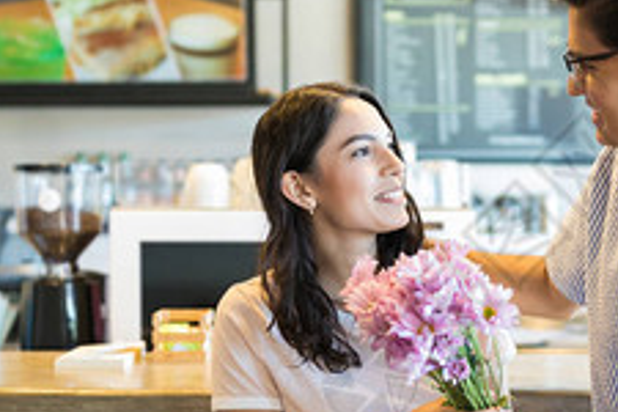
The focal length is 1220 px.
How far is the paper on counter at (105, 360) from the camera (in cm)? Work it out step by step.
Edges: (56, 358), (145, 357)
Physical size ≈ 14.5 cm
Apparent size = √((145 - 56)² + (358 - 357)²) = 89 px
Distance from the camera = focal length × physical size / apparent size = 1220 × 14.5 / 89 = 198.8 cm
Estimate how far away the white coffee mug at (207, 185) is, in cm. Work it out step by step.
Edges: (181, 190), (230, 190)
Physical size ≈ 12.4 cm
Apparent size = 230 - 181 = 49 px
Distance from the camera = focal length × physical size / apparent size = 1220 × 12.4 / 49 = 308.7 cm
